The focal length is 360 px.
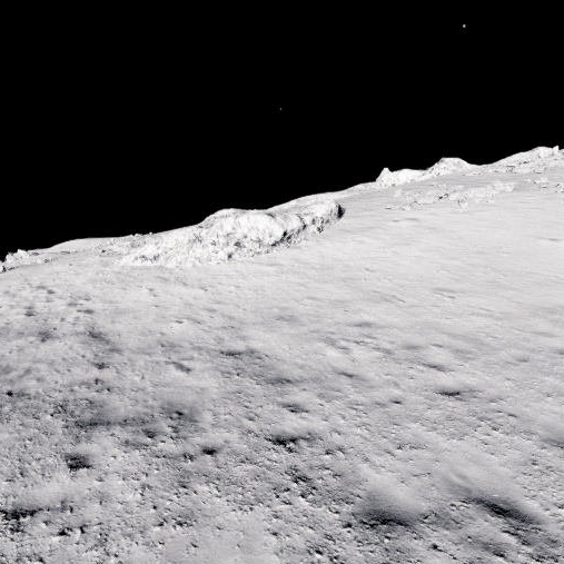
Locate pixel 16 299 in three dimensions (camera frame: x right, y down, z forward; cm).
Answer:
(-1402, 93, 1917)

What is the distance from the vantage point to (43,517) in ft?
17.4

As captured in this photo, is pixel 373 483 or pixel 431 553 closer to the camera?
pixel 431 553

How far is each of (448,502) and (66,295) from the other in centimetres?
1943

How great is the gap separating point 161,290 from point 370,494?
570 inches

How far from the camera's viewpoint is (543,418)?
725 centimetres

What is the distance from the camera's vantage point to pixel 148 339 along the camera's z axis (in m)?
12.1

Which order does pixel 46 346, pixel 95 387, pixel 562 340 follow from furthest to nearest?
pixel 46 346 → pixel 562 340 → pixel 95 387

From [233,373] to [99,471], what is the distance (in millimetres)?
3816

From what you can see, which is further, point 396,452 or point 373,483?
point 396,452

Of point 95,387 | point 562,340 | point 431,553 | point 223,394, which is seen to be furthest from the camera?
point 562,340

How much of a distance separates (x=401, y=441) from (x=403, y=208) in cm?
2148

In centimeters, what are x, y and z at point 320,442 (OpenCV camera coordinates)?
(74, 301, 675)

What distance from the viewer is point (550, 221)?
64.9 ft

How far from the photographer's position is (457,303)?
13064 mm

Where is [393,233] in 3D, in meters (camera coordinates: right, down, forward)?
(6.89, -3.04, 21.79)

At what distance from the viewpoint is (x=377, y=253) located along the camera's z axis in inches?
762

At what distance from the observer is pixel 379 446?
21.6 ft

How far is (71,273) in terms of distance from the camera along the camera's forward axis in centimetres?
2415

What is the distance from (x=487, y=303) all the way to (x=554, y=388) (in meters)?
5.15

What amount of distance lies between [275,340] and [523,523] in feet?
24.2

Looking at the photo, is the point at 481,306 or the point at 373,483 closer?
the point at 373,483

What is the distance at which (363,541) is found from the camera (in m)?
4.82
